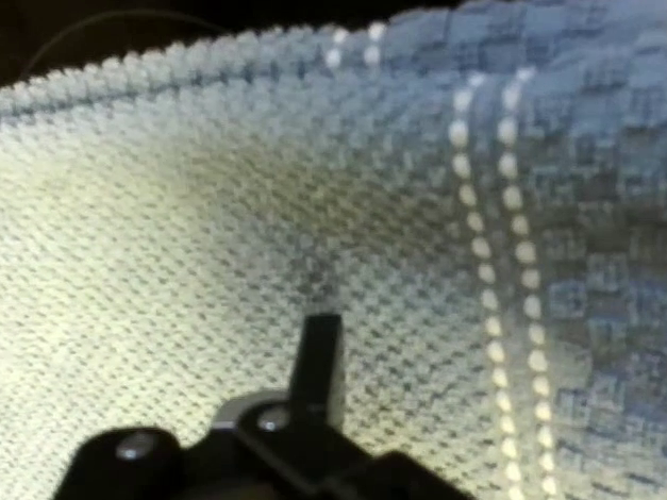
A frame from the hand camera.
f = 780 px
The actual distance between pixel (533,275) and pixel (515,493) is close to 5.1cm.
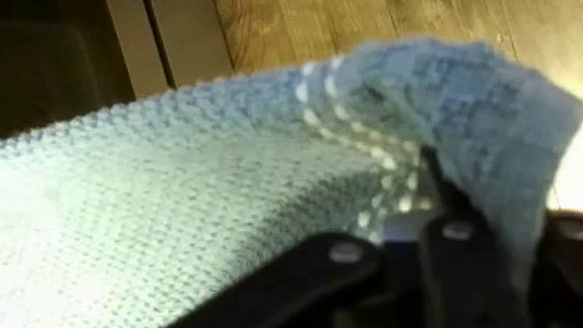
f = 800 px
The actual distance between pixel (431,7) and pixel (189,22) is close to 34.5cm.
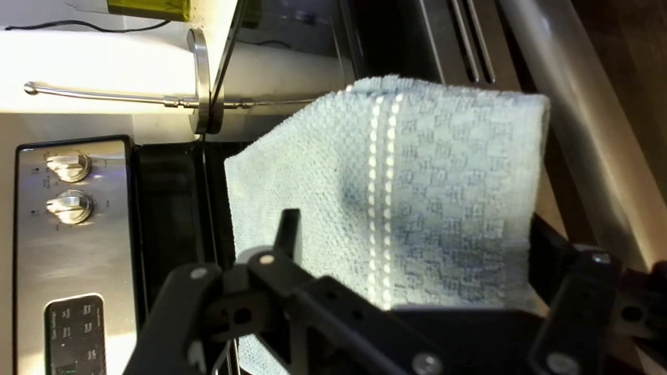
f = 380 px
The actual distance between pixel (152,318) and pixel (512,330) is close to 8.5cm.
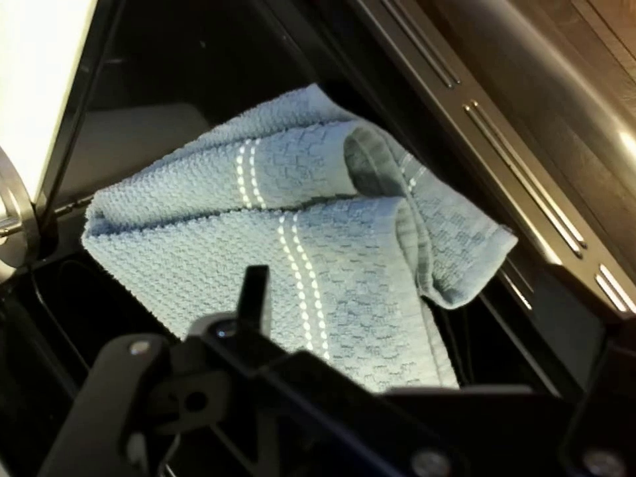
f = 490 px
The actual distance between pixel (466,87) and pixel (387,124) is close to 9.5cm.
